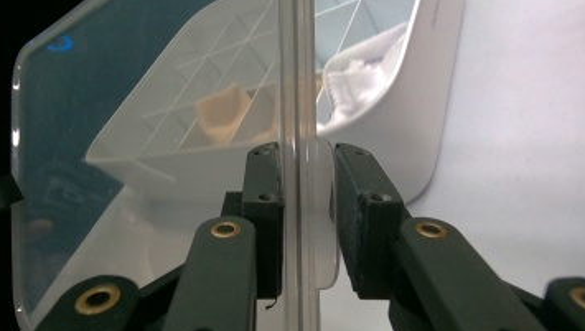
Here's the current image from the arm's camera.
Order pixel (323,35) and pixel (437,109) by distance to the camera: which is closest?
pixel (437,109)
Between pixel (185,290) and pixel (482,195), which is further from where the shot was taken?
pixel (482,195)
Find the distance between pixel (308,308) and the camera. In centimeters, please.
8.3 centimeters
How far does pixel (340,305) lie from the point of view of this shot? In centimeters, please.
18.9 centimeters
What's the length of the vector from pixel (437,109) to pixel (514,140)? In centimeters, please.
4.2 centimeters
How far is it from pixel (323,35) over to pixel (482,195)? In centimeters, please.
18.5 centimeters
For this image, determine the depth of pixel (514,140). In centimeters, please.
19.2 centimeters
